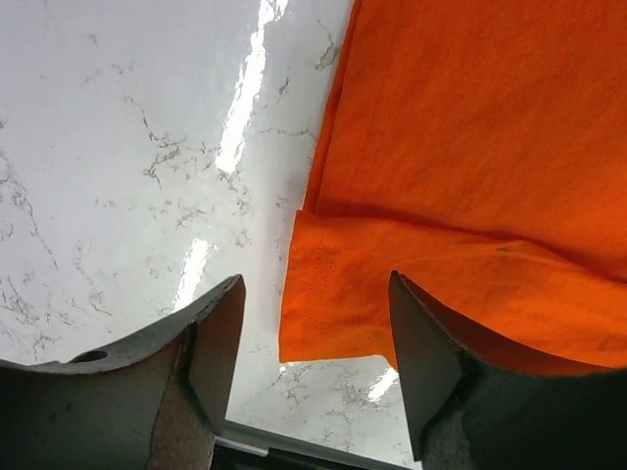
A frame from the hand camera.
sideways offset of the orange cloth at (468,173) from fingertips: 6.9 cm right
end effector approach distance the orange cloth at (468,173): 5.1 cm
